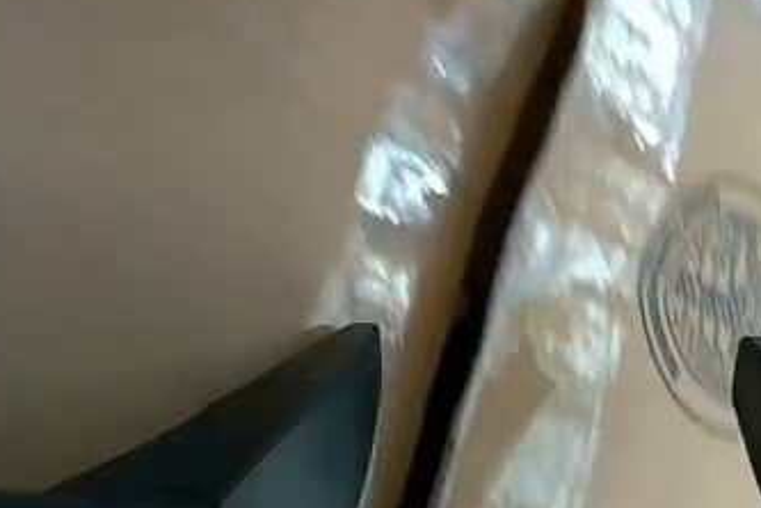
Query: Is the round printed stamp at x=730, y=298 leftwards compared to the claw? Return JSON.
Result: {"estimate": false}
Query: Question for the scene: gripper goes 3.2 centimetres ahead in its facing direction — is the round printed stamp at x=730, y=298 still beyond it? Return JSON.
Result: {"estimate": true}
